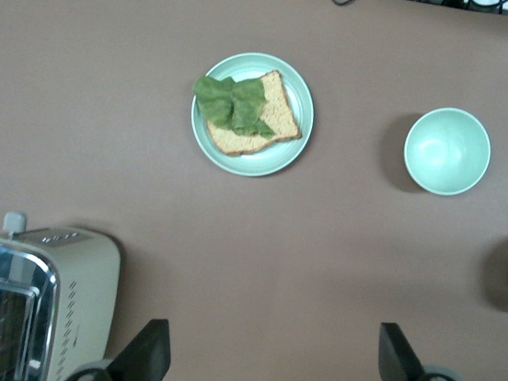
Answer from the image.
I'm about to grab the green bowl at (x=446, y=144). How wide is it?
My estimate is 13.1cm.
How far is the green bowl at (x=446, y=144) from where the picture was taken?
59.8cm, roughly.
